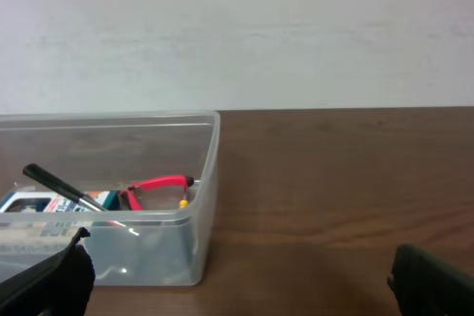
remaining stroke from the gripper tips to the container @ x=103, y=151: 302 mm
the container lateral side relative to the gripper: left
